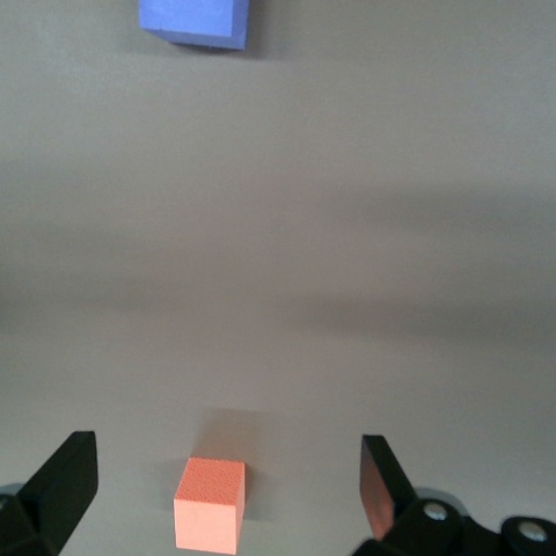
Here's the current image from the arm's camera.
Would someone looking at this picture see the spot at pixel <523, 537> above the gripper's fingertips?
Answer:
nope
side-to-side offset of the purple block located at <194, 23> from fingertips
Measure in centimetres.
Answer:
left: 3 centimetres
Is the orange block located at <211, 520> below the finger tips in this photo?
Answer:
yep
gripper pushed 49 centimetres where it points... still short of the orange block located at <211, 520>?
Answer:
nope
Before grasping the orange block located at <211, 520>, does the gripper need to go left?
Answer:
yep
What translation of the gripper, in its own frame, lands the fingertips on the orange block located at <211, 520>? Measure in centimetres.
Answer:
left: 4 centimetres / down: 20 centimetres / forward: 24 centimetres
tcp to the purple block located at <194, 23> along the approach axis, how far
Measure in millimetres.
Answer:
136 millimetres
